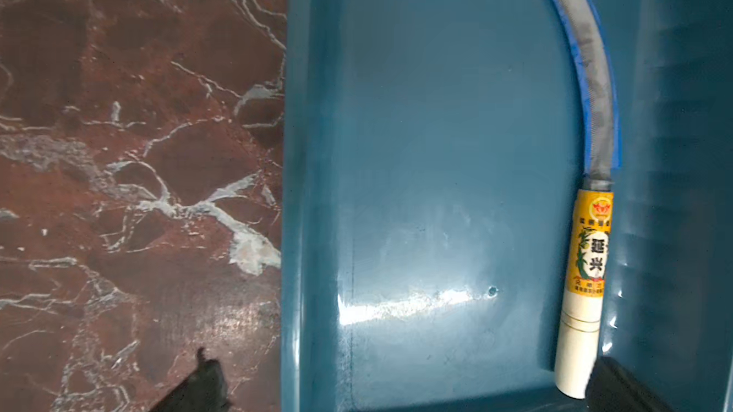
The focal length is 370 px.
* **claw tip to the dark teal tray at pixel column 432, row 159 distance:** 13.5 centimetres
